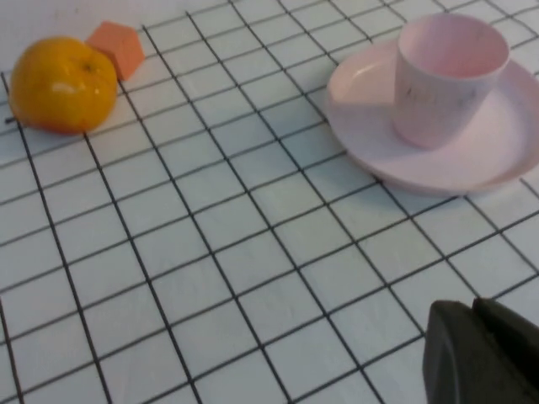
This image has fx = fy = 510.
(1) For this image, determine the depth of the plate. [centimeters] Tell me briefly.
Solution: 42.1 cm from the camera.
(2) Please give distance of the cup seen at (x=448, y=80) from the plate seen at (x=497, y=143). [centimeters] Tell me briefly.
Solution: 10.1 cm or so.
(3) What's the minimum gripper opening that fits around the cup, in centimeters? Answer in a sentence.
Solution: I'd say 7.1 cm.
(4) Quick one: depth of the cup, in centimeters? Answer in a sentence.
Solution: I'd estimate 35.1 cm.
